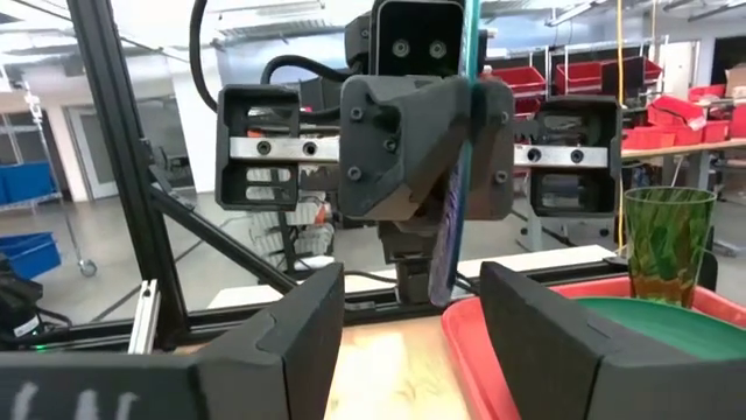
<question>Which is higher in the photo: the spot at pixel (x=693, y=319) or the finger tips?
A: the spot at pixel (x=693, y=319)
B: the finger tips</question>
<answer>B</answer>
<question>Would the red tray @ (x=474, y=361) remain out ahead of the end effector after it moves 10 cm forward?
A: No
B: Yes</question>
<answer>B</answer>
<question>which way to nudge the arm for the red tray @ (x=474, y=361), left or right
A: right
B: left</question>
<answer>A</answer>
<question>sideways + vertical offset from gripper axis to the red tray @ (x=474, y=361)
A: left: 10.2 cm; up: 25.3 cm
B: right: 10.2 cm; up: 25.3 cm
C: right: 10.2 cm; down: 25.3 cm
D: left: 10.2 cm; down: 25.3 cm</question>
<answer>C</answer>
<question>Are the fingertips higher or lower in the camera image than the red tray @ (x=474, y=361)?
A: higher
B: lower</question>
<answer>A</answer>
